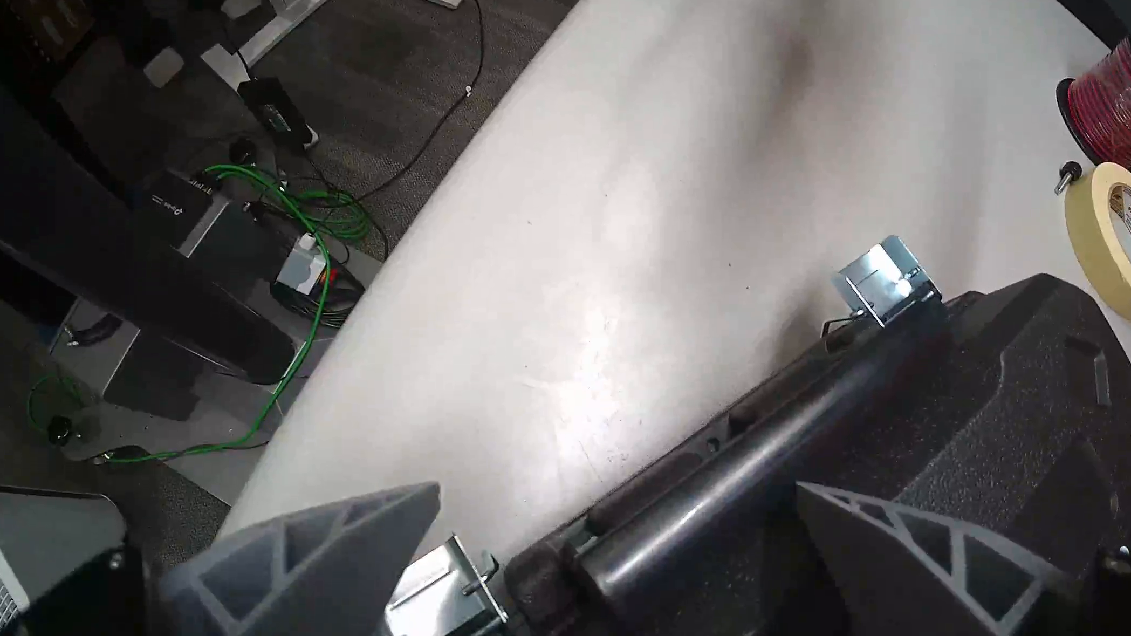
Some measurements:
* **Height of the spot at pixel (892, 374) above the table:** 4.0 inches.
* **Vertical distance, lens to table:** 8.7 inches.
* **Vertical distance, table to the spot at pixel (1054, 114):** 0.0 inches.
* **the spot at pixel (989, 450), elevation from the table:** 4.3 inches.
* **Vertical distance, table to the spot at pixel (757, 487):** 4.1 inches.
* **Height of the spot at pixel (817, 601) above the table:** 4.4 inches.
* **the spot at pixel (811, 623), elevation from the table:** 4.4 inches.
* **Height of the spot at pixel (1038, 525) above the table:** 4.3 inches.
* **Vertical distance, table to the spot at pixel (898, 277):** 2.3 inches.
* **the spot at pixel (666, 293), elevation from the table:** 0.0 inches.
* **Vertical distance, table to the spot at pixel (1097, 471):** 4.3 inches.
